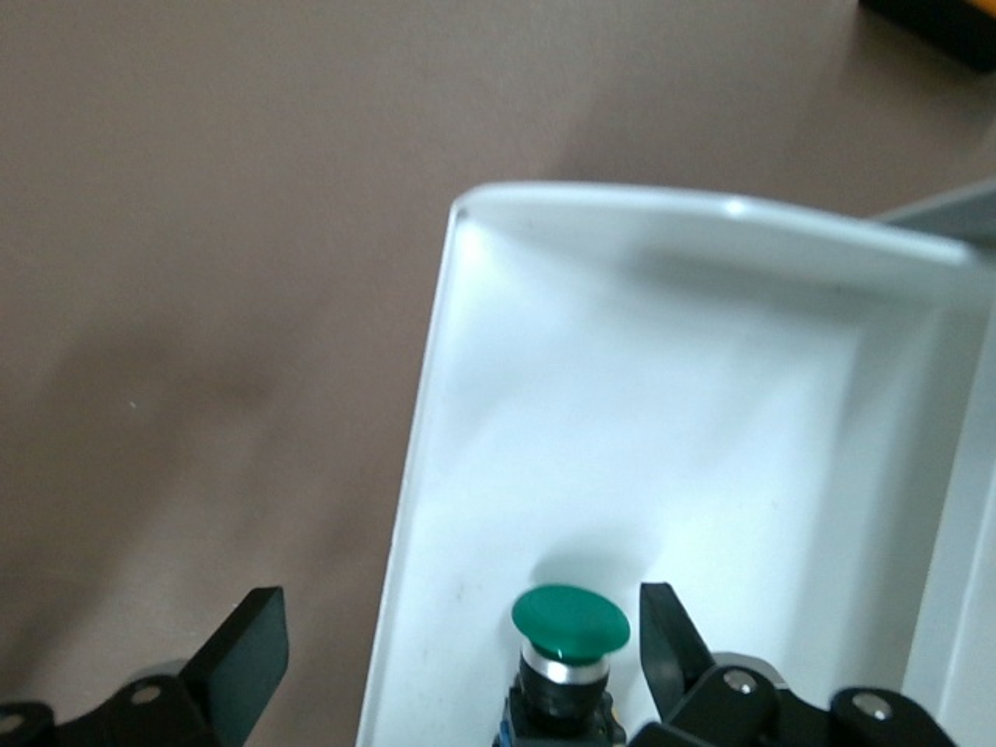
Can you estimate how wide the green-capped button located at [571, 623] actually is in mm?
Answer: 36mm
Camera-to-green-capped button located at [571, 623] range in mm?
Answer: 187mm
